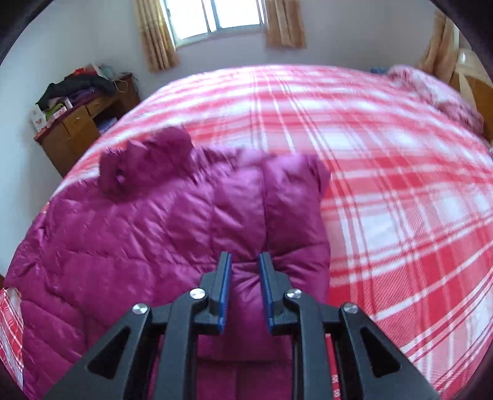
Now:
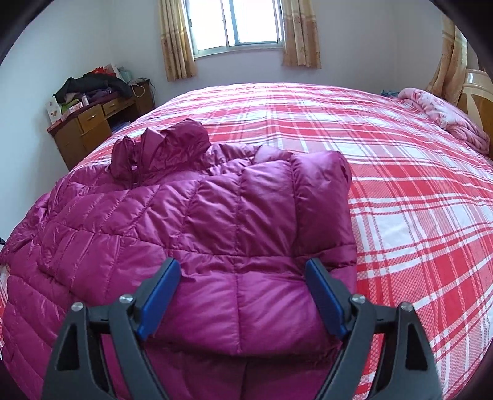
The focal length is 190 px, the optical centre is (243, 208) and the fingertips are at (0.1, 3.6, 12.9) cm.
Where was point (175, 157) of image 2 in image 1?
[159, 166]
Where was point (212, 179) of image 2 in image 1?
[190, 191]
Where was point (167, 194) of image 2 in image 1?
[149, 211]
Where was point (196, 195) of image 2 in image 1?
[174, 209]
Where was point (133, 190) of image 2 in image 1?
[121, 207]
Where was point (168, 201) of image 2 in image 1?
[149, 218]
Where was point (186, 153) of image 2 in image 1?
[170, 161]
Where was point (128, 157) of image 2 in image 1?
[115, 170]
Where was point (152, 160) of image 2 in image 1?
[137, 173]
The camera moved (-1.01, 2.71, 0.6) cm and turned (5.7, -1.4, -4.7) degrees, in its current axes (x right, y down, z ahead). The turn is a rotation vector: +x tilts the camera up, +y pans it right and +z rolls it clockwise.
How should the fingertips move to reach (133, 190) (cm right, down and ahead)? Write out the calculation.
Same point in image 1: (121, 207)
Lens distortion: significant, but it mostly cancels in the depth
With the camera's turn undone = (121, 207) rotated by (-5.7, 1.4, 4.7) degrees = (127, 216)
Parallax in y = 216 − 190 = 26 px
Pixels from centre = 216 − 208 = 8 px
Depth = (focal length × move down − pixels from centre × move ahead) / parallax = (190 × 2.71 − 8 × 0.6) / 26 = (514.9 − 4.8) / 26 = 510.1 / 26 = 19.6 cm
Right of the camera ≈ -12.9 cm
Down from the camera ≈ -2.1 cm
Offset = (right, down, depth) − fingertips = (-12.9, -2.1, 19.6) − (0.1, 3.6, 12.9) = (-13.0, -5.7, 6.7) cm
Would the fingertips close on that exact spot? no
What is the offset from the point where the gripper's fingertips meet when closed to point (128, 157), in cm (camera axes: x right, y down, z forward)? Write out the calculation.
Same point in image 1: (115, 170)
Lens distortion: significant, but it mostly cancels in the depth
With the camera's turn undone = (115, 170) rotated by (-5.7, 1.4, 4.7) degrees = (126, 180)
Parallax in y = 180 − 157 = 23 px
Pixels from centre = 180 − 208 = -28 px
Depth = (focal length × move down − pixels from centre × move ahead) / parallax = (190 × 2.71 − (-28) × 0.6) / 23 = (514.9 − (-16.8)) / 23 = 531.7 / 23 = 23.1 cm
Right of the camera ≈ -16.6 cm
Down from the camera ≈ -7.5 cm
Offset = (right, down, depth) − fingertips = (-16.6, -7.5, 23.1) − (0.1, 3.6, 12.9) = (-16.7, -11.1, 10.2) cm
Would the fingertips close on that exact spot? no
